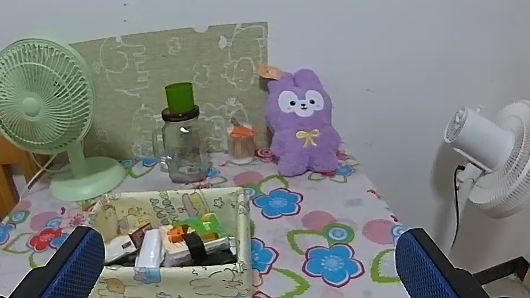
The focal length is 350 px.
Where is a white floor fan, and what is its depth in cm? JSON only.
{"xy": [504, 155], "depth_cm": 63.7}
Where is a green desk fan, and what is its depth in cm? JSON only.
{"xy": [46, 110], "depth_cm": 51.7}
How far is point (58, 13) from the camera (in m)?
0.672
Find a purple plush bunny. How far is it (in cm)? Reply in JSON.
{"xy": [305, 123], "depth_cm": 66.7}
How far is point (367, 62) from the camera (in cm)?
76.0
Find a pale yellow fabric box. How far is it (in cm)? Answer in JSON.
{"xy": [172, 295], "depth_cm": 32.3}
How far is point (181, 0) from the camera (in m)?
0.690
